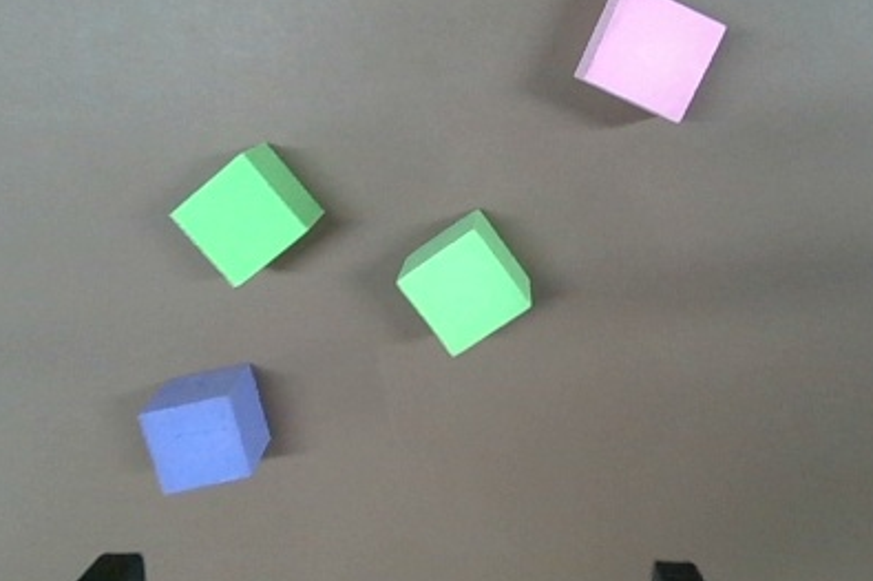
To drag the green block at (463, 281) away from the pale pink block at (650, 51), should I pull it rightward in the picture?
=> no
If this shot were displayed mirrored, like a selfie preview, is the pale pink block at (650, 51) on the right or left of the green block at (463, 281)?
=> left
